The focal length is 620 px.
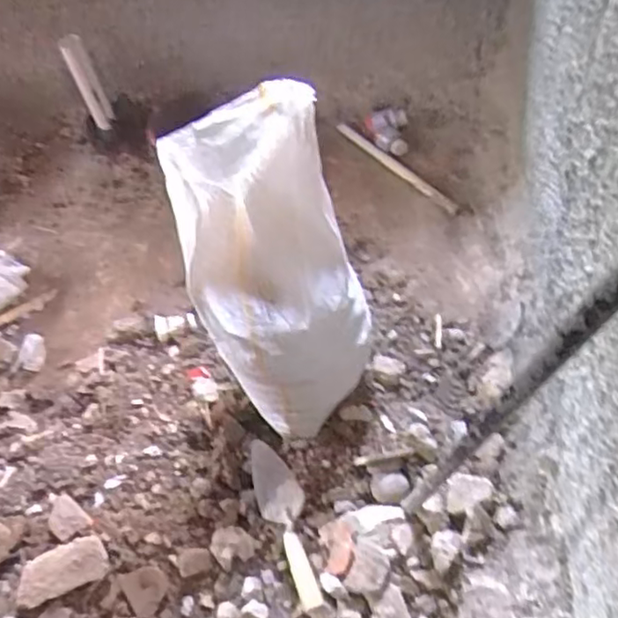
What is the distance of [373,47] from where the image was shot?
1.43 meters

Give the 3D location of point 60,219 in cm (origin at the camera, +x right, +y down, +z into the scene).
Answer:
(-64.1, -23.0, 160.2)

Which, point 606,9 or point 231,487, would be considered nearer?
point 606,9

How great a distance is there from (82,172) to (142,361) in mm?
651

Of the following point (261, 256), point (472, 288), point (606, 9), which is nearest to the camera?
point (606, 9)

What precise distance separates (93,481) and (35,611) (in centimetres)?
22.4

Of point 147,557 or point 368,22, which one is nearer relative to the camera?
point 147,557

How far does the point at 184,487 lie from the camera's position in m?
1.15

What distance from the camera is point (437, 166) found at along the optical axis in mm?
1452

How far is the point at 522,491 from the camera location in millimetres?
1079

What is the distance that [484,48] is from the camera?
4.485 feet

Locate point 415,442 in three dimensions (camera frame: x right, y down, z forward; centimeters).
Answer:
(18.9, 23.7, 110.7)

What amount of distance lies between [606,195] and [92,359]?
105.4 centimetres

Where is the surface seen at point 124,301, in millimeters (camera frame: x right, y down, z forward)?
(-432, -18, 1457)

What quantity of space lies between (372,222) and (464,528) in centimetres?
70.3

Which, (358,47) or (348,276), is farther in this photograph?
(358,47)

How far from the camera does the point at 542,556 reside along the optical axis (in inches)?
38.91

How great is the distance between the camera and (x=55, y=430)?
4.034ft

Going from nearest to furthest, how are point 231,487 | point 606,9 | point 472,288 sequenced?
point 606,9
point 231,487
point 472,288

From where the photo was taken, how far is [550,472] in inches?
40.45

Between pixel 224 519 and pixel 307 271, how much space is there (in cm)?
47.3

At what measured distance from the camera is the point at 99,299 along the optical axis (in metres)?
1.48

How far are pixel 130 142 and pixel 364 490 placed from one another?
1070 millimetres
